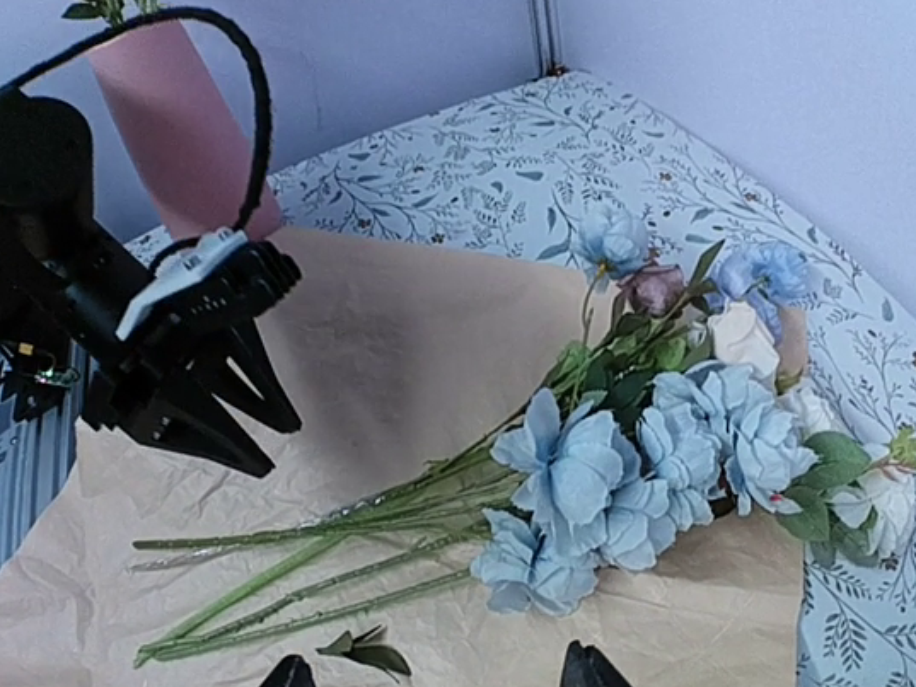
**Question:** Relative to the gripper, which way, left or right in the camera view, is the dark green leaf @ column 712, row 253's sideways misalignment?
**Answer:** Right.

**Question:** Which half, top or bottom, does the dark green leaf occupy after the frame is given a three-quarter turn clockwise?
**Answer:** Top.

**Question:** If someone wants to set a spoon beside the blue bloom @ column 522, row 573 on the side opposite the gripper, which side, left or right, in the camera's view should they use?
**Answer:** Right.

